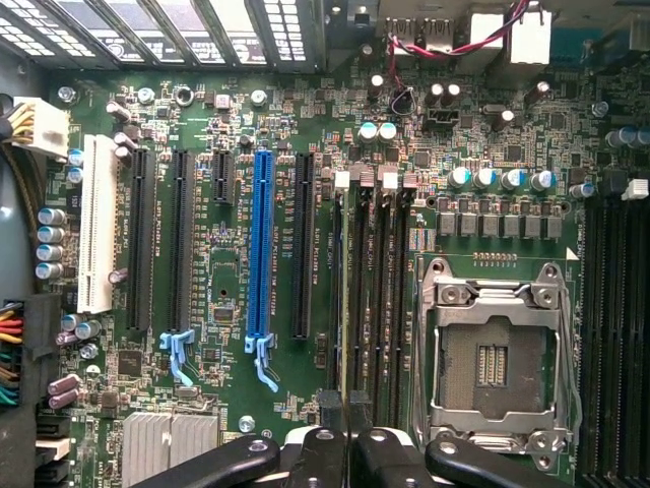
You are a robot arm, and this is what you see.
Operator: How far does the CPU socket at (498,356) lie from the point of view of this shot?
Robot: 19.7 cm
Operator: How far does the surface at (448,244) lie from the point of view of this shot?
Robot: 20.0 cm
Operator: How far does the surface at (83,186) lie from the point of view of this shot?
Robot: 19.1 cm
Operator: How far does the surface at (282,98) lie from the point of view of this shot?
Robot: 20.3 cm
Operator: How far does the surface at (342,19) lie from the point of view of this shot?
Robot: 17.9 cm
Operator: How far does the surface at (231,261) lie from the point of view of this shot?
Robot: 20.3 cm
